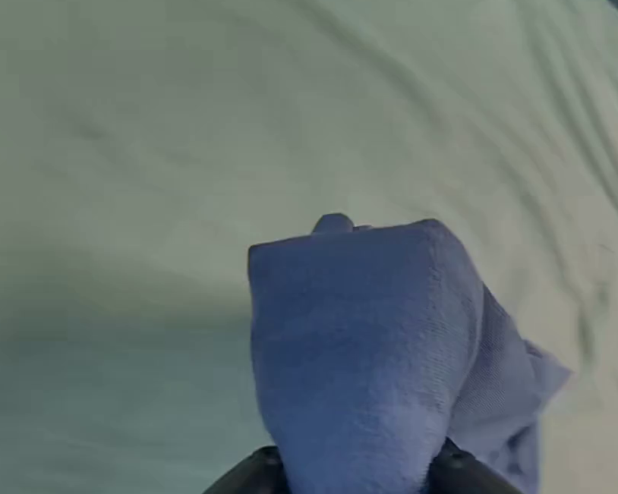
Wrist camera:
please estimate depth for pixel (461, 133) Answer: 0.318 metres
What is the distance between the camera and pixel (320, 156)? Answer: 0.269 metres
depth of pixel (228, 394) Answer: 0.205 metres
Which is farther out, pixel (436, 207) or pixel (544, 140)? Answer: pixel (544, 140)
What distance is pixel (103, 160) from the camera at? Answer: 0.225 metres
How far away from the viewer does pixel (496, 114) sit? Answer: 0.344 metres
